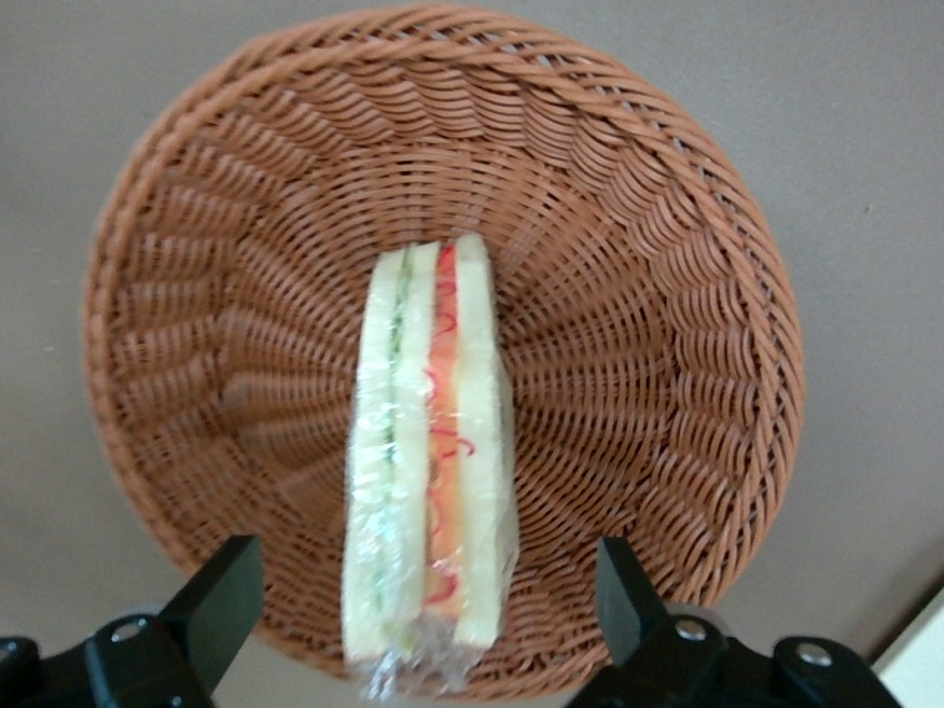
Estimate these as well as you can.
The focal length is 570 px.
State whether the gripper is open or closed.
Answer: The gripper is open, with its two fingers spread apart.
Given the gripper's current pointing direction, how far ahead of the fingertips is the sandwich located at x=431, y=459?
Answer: About 3.0 centimetres.
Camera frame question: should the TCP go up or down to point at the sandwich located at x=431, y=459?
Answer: Up.
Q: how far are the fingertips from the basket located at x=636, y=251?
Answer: About 15.0 centimetres.
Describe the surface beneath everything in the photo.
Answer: A plain grey surface
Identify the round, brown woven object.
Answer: It is a wicker-style basket.
